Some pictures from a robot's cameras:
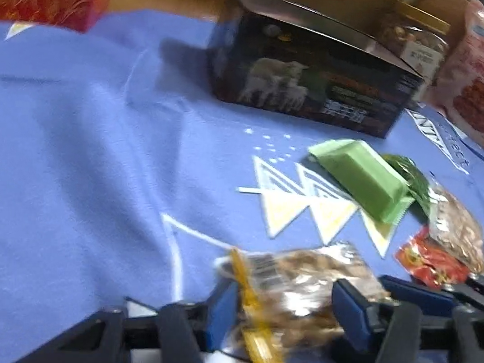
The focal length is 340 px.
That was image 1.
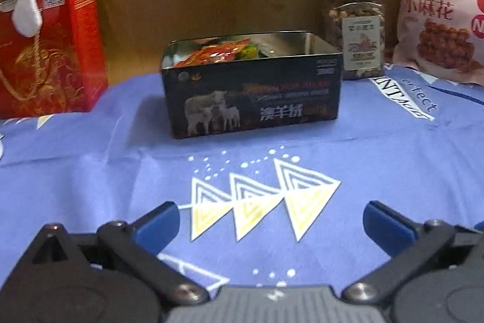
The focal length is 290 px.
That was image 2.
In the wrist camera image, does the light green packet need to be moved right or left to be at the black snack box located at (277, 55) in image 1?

Left.

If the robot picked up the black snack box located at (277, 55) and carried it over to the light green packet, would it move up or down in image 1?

Down.

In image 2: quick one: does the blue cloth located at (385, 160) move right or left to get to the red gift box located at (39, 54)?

Left.

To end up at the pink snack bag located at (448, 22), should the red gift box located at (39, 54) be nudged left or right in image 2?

Right.

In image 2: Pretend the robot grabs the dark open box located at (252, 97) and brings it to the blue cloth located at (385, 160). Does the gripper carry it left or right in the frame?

Right.

